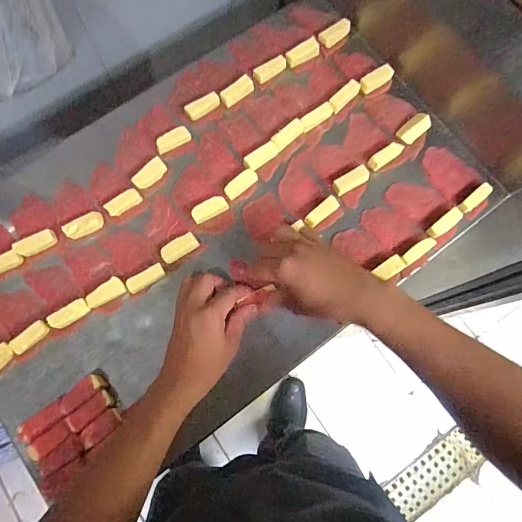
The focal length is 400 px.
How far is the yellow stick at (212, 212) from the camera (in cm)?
51.4
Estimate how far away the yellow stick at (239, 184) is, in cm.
52.3
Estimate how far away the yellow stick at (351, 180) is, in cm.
52.7
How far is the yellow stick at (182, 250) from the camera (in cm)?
50.5
